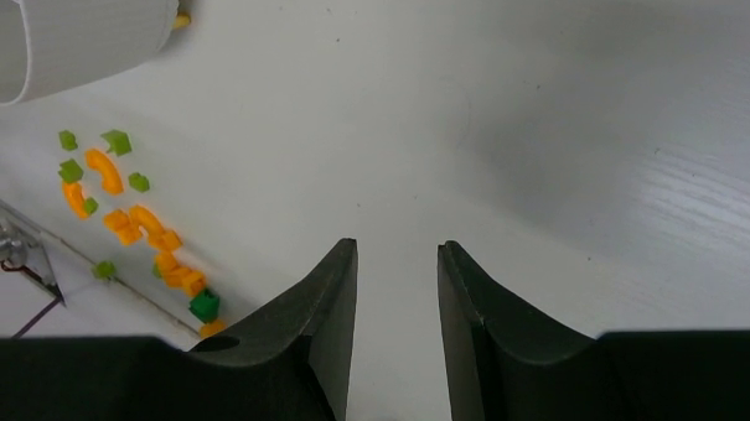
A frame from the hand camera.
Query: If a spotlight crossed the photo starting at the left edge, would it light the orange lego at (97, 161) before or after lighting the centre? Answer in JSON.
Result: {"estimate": "before"}
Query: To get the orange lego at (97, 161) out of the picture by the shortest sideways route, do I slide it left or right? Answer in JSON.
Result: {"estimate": "left"}
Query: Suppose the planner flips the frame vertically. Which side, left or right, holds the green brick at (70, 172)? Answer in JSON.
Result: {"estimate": "left"}
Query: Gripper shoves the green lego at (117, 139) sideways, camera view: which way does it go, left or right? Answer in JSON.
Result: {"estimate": "left"}
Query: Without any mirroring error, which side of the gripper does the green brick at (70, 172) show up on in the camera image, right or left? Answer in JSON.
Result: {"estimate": "left"}
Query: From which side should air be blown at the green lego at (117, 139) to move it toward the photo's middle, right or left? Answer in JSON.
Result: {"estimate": "left"}
